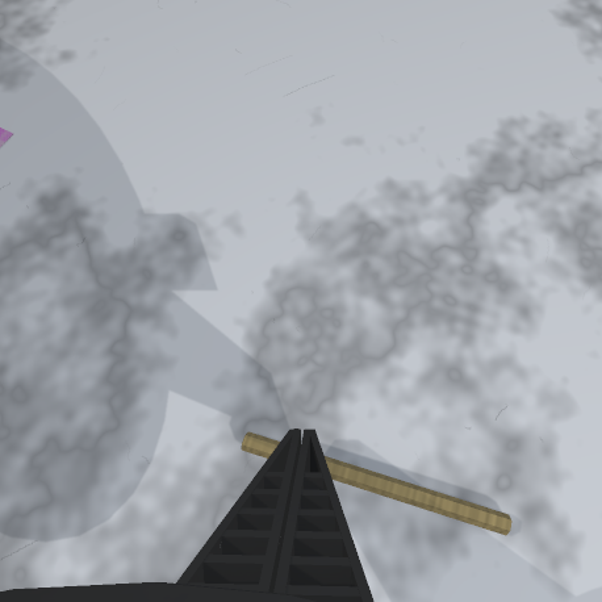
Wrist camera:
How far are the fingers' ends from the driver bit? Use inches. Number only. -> 1.0
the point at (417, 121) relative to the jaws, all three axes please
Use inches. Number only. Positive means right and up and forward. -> (1.3, 3.1, 2.8)
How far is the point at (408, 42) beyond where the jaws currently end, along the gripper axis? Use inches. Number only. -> 3.7
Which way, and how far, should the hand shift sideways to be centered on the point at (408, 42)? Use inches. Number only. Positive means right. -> 1.3
